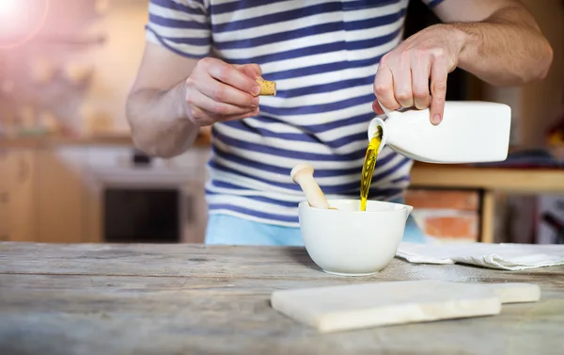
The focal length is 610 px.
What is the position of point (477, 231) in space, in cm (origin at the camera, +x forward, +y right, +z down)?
(200, 64, 18)

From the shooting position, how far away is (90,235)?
363 centimetres

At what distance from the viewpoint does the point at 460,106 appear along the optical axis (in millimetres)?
891

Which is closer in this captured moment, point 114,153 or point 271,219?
point 271,219

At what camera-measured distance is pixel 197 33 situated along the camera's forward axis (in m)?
1.31

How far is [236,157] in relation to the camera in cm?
130

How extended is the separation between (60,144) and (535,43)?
2955 mm

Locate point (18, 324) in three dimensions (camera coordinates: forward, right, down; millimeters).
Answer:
(579, -249, 139)

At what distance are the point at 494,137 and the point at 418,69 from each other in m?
0.17

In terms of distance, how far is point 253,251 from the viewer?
0.97 metres

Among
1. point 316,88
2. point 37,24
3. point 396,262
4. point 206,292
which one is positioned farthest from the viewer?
point 37,24

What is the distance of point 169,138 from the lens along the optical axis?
133cm

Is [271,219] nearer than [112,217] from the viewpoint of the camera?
Yes

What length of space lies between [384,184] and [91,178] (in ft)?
8.65

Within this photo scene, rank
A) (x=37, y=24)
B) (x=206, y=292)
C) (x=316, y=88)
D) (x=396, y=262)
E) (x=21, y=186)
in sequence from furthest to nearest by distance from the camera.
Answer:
(x=37, y=24) > (x=21, y=186) > (x=316, y=88) > (x=396, y=262) > (x=206, y=292)

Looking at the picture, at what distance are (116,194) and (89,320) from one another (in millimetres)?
3062

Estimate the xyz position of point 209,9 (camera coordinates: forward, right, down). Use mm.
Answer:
(1286, -153, -352)

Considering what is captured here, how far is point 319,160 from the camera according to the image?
1253 mm

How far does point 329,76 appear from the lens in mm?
1227

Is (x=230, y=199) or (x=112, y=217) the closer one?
(x=230, y=199)

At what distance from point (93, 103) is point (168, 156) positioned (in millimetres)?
3056

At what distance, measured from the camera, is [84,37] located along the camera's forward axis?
4.23 metres

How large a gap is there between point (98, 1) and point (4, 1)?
74cm
